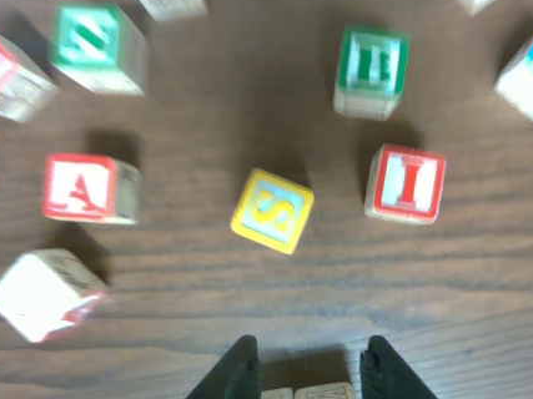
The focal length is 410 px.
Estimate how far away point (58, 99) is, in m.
0.213
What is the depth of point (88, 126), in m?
0.213
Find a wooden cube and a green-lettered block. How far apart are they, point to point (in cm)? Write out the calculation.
Wooden cube: pixel (92, 192), depth ~ 18.1 cm
Green-lettered block: pixel (375, 49), depth ~ 18.5 cm
Offset across the image ~ 14.3 cm
Depth offset = 18.5 - 18.1 = 0.4 cm
Total distance = sqrt(offset across the image**2 + depth offset**2) = sqrt(14.3**2 + 0.4**2) = 14.3 cm
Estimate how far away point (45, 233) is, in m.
0.210
